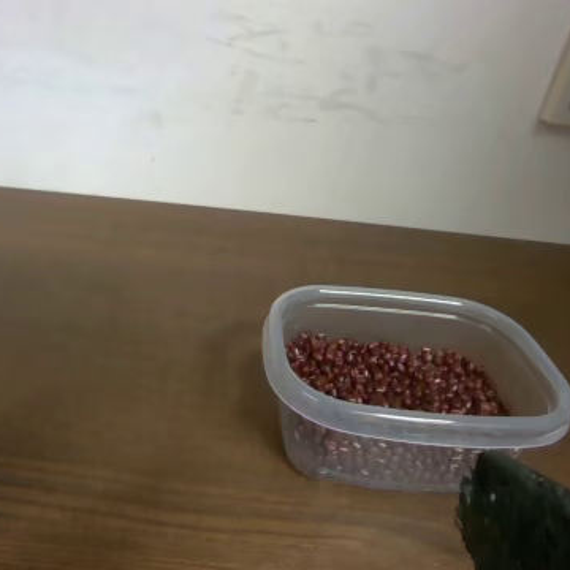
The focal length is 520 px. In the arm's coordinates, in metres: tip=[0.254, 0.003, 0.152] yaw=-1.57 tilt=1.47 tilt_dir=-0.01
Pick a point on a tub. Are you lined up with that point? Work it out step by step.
Tub: at (398, 388)
Going straight down, the gripper lands: below the picture
Gap right in the picture ≈ 0.112 m
Gap up in the picture ≈ 0.170 m
Picture right, in the arm's axes = (cos(yaw), sin(yaw)) = (cos(-1.57), sin(-1.57)) = (0.001, -1.000)
Picture up, in the arm's axes = (-sin(yaw), cos(yaw)) = (1.000, 0.001)
Move = gap right * picture right + gap up * picture up = 0.112 * (0.001, -1.000) + 0.170 * (1.000, 0.001) = (0.170, -0.112) m
New position = tip + move = (0.254, 0.003) + (0.170, -0.112) = (0.424, -0.109) m
Distance to move = sqrt(0.170^2 + (-0.112)^2) = 0.204 m
Lined up (within 0.02 m)? 0.204 >= 0.02, so no
